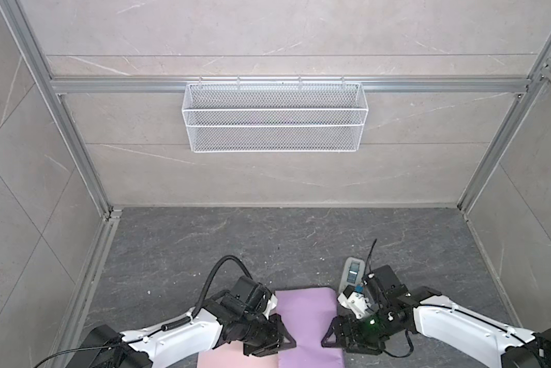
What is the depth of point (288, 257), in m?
1.103
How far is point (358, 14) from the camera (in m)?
0.821
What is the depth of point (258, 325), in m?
0.765
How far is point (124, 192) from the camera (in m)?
1.216
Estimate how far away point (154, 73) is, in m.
0.919
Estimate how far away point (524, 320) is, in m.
1.022
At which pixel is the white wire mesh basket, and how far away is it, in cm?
(215, 124), 95.2 cm
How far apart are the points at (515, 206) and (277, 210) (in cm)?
67.9
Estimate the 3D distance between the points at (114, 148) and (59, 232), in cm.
28.5
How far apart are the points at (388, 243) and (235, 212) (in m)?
0.483
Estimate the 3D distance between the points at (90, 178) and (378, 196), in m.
0.909
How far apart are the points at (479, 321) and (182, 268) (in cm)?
76.9
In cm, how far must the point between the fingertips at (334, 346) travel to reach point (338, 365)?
4.9
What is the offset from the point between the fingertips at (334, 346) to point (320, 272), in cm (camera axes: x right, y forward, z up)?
-0.4, 20.2, 15.1
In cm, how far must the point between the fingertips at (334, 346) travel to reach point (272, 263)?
31.8
